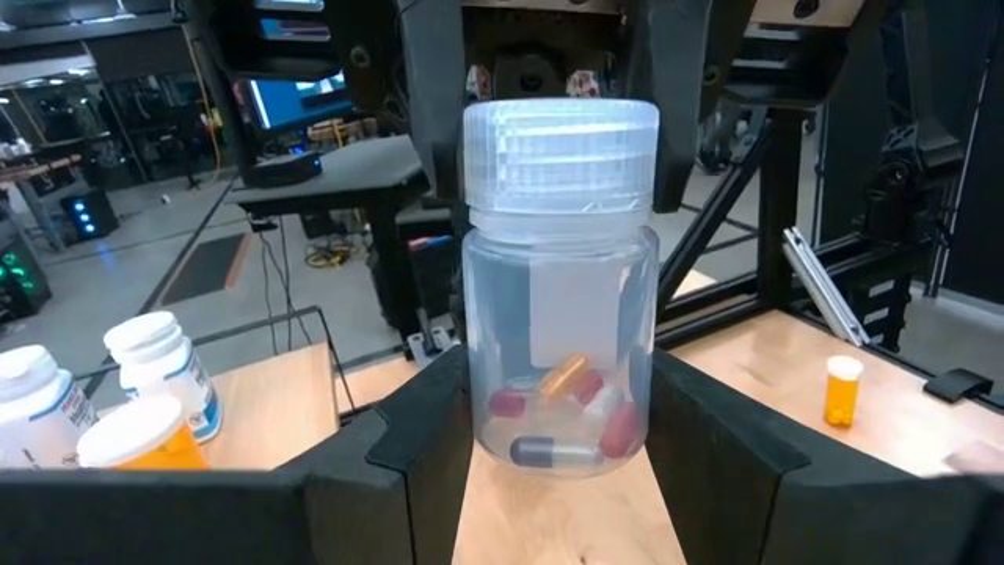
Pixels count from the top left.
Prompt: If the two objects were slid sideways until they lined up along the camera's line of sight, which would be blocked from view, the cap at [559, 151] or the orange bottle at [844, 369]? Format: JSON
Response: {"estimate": "the orange bottle"}

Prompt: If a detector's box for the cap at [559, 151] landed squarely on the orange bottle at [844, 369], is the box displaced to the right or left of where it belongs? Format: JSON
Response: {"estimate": "right"}

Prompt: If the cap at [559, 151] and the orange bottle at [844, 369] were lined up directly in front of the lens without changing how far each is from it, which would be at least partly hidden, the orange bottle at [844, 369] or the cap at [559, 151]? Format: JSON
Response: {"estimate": "the orange bottle"}

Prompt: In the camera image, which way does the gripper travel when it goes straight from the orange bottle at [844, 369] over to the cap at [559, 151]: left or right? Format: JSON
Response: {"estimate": "left"}

